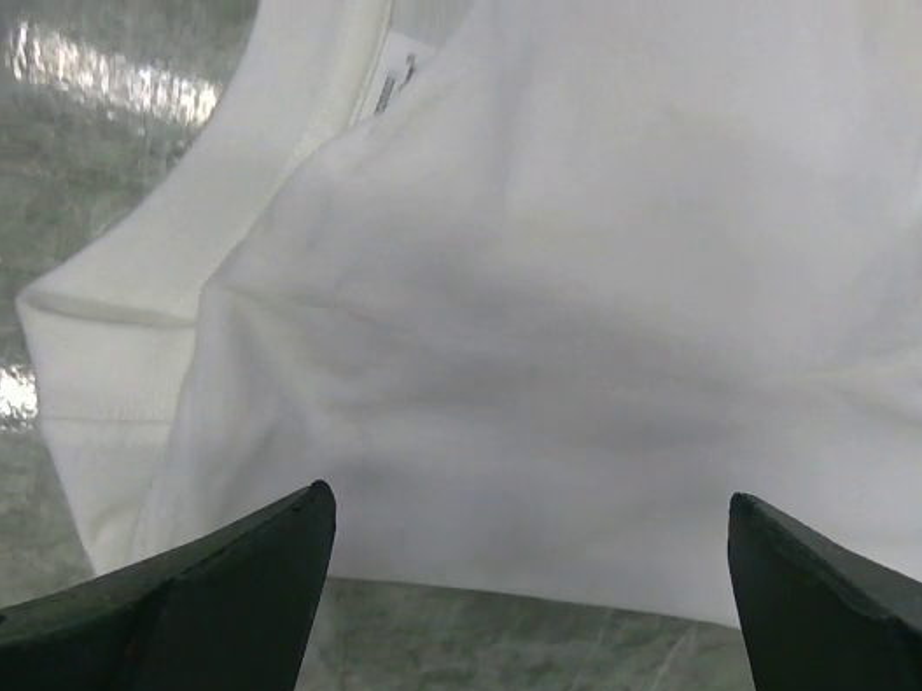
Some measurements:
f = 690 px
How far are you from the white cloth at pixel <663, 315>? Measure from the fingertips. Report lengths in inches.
3.2 inches

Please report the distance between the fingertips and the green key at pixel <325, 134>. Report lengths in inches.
not in view

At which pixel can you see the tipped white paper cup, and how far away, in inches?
not visible

